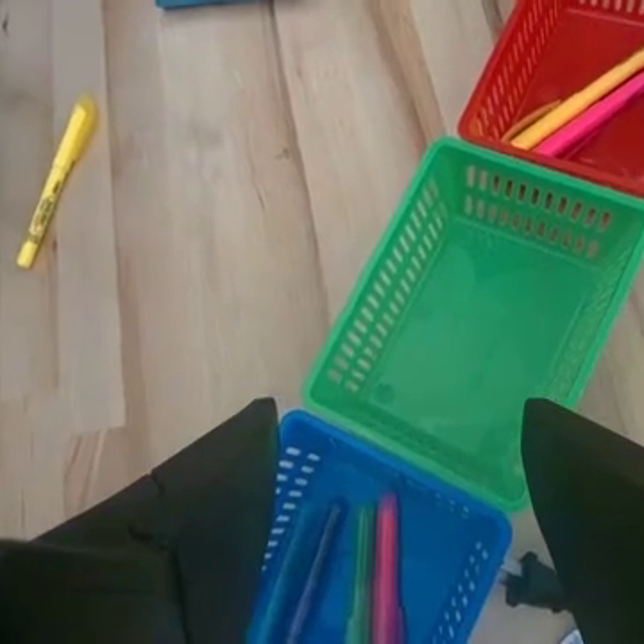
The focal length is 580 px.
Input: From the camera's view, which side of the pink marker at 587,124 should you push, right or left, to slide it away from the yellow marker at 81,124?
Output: left
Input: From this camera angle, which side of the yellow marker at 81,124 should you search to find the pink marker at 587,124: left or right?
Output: right
